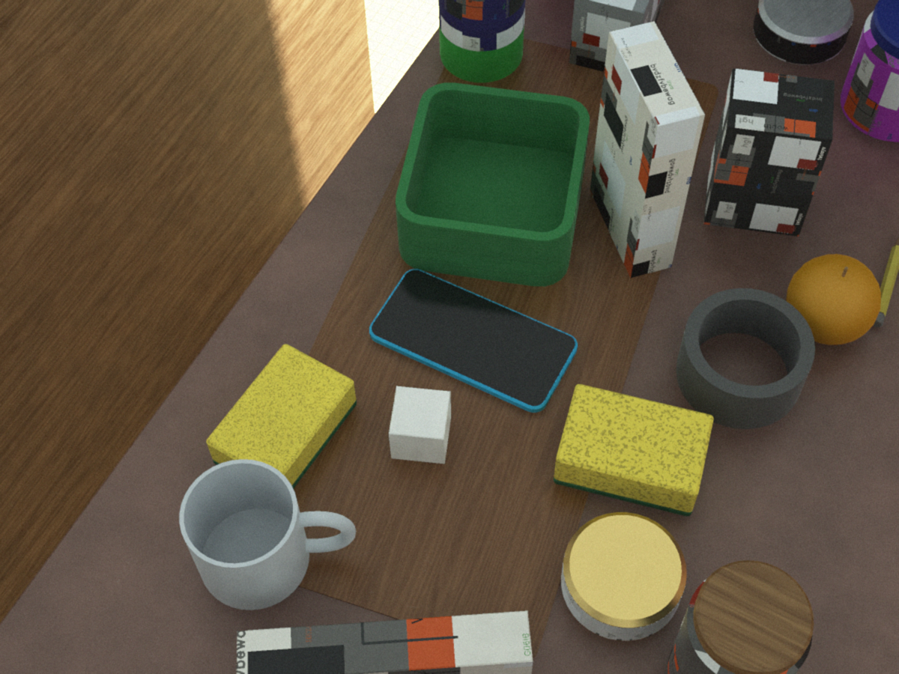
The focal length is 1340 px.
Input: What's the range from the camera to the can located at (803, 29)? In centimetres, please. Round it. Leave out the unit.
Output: 119
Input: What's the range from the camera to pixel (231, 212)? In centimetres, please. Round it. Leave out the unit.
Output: 173
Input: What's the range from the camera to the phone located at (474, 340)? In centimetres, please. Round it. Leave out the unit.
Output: 105
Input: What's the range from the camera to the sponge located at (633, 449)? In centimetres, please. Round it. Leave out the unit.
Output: 97
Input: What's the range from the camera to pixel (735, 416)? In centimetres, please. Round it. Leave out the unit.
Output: 101
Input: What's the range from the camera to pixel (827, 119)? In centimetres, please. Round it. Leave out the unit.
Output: 102
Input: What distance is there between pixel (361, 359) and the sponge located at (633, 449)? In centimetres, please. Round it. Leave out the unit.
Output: 23
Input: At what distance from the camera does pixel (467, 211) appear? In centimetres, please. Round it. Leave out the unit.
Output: 113
